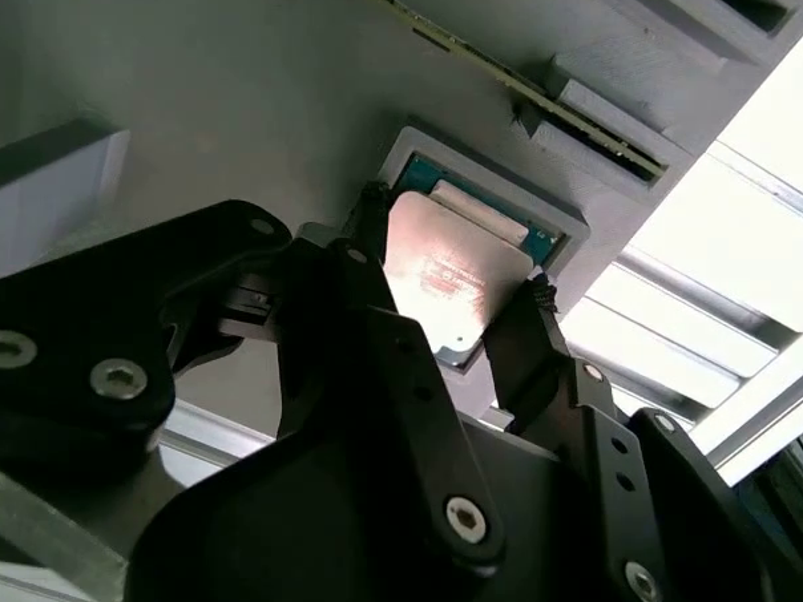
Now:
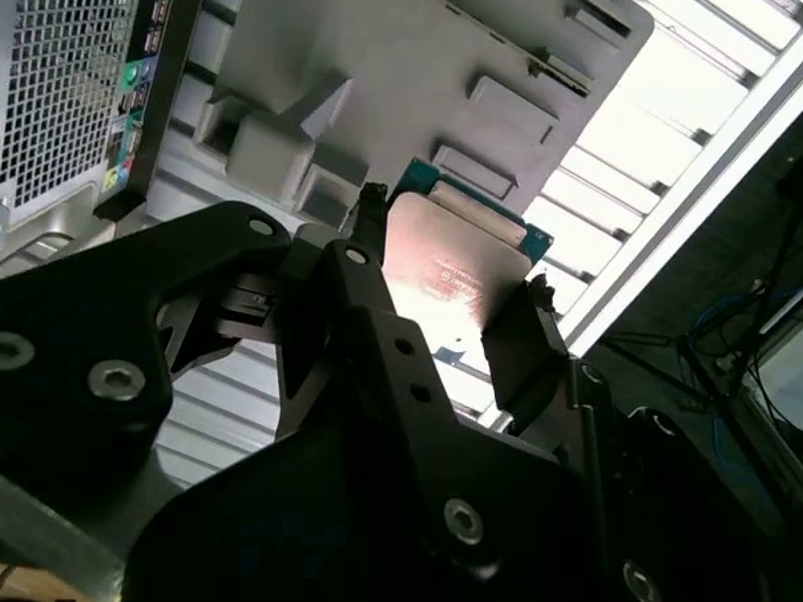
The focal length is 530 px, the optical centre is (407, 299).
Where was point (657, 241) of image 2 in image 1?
[761, 420]
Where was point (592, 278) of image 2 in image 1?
hidden
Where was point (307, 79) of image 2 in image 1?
[31, 130]
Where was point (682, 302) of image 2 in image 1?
hidden
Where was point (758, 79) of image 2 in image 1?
out of view
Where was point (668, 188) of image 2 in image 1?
[793, 333]
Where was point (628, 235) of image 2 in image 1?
[705, 410]
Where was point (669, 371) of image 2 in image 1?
hidden
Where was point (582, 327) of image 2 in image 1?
hidden
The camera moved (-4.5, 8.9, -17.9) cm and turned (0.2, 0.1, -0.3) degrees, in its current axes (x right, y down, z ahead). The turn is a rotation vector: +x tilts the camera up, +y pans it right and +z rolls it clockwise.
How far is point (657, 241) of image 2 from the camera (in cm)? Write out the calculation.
Match in image 1: (761, 420)
Lens distortion: small
With the camera's turn undone = (761, 420) rotated by (-0.2, -0.1, 0.3) degrees = (759, 424)
Disparity in y = 424 - 241 = 183 px
Pixels from centre = 424 - 299 = 125 px
Depth = (focal length * move down - pixels from centre * move ahead) / disparity = (530 * 8.9 - 125 * (-17.9)) / 183 = (4717 - (-2237.5)) / 183 = 6954.5 / 183 = 38.0 cm
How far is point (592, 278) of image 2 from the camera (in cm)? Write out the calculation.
Match in image 1: hidden, so can't triangulate
Depth by eye ~ 39.8 cm
